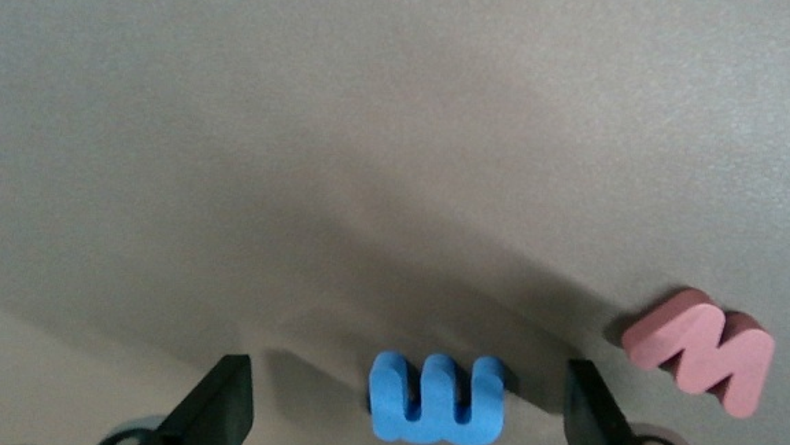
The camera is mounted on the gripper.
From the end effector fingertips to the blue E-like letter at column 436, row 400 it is 2.2 cm.
